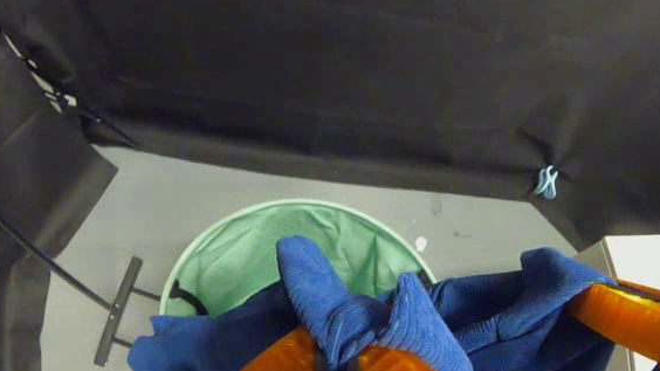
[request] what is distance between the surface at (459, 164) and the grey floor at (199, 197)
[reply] About 29 inches
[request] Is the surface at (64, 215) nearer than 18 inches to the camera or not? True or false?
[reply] False
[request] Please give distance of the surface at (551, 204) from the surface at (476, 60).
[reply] About 30 inches
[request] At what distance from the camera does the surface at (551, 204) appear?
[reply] About 46 inches
